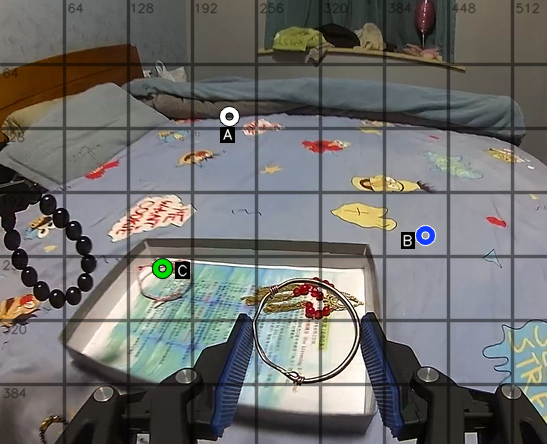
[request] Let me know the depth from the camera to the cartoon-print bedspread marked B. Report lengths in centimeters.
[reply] approx. 35.4 centimeters
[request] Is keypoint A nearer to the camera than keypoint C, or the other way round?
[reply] keypoint C
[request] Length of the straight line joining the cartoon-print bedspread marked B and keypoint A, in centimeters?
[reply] approx. 99.8 centimeters
